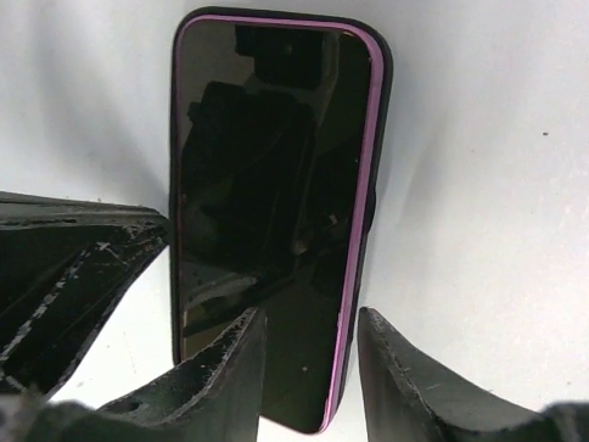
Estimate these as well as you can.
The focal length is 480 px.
Question: How far ahead of the fingertips is the phone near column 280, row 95, measured along the gripper's pointing direction?
Answer: about 2.1 in

Question: The gripper needs to line up with the phone; what side-to-side move does that take?
Answer: left: 0.3 in

